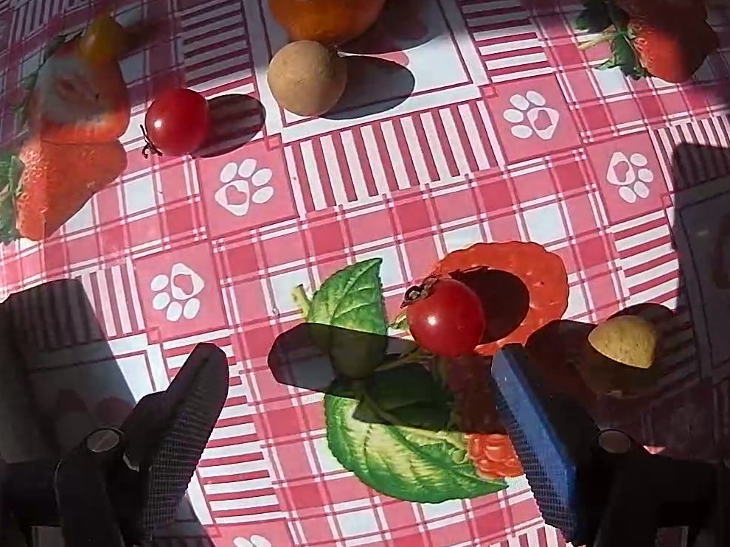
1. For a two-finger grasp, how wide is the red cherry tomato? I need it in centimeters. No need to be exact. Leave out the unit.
2
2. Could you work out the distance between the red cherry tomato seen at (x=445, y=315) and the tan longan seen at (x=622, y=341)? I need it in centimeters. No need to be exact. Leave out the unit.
5
